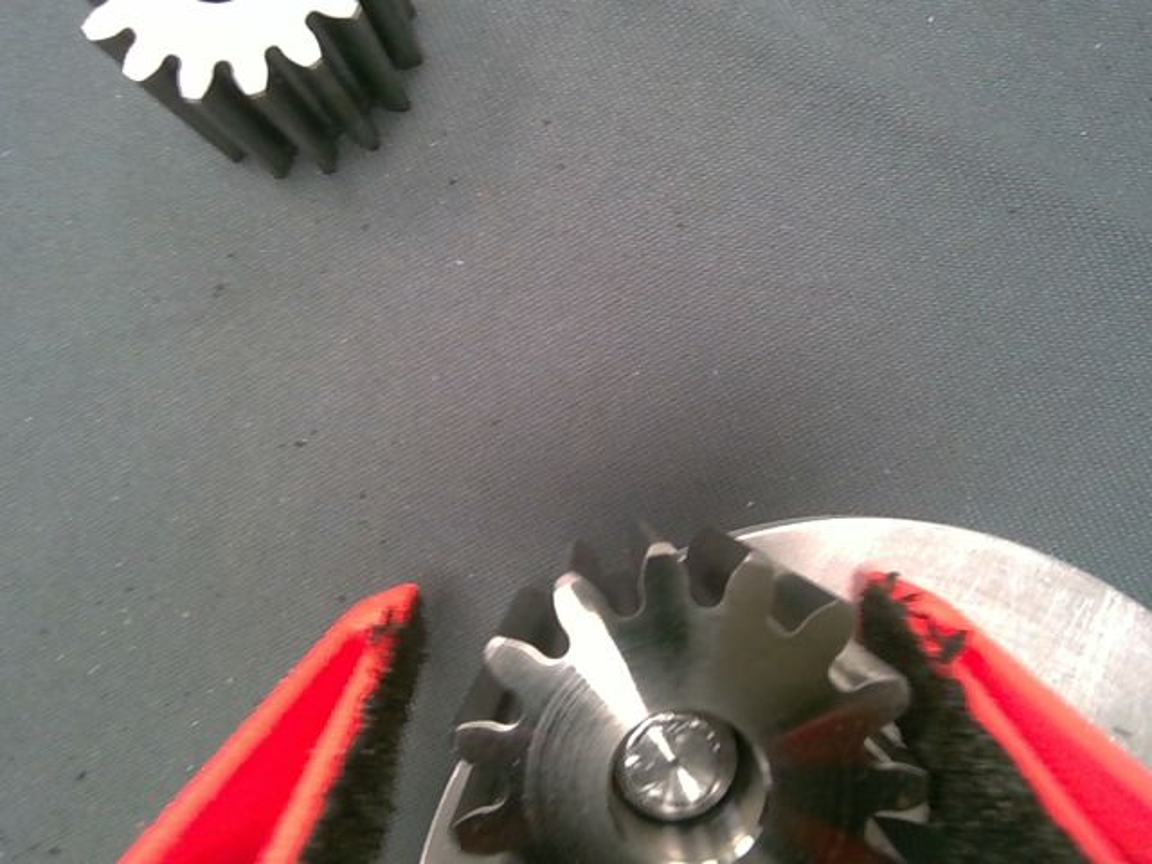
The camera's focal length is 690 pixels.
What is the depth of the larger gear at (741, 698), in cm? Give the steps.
Actual size ≈ 4.4 cm
Edges: (488, 698), (908, 698)
Size in pixels = 908 - 488 = 420 px
Depth = focal length * actual size / size in pixels = 690 * 4.4 / 420 = 7.2 cm
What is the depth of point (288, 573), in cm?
11.2
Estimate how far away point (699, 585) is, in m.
0.076
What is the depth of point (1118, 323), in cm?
10.8
